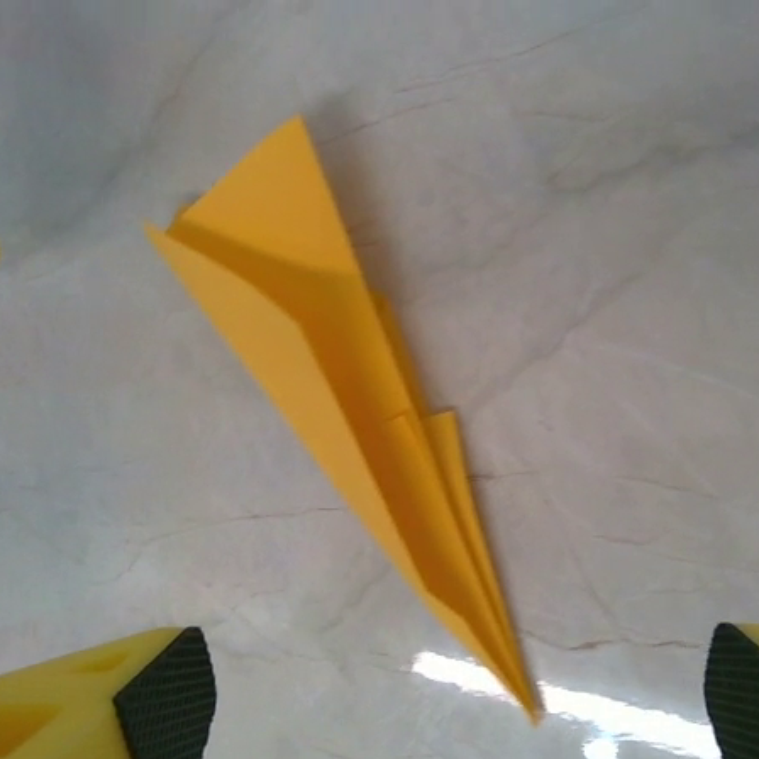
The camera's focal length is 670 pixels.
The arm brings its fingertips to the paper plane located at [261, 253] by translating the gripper 62mm to the left, 23mm up and 146mm forward.
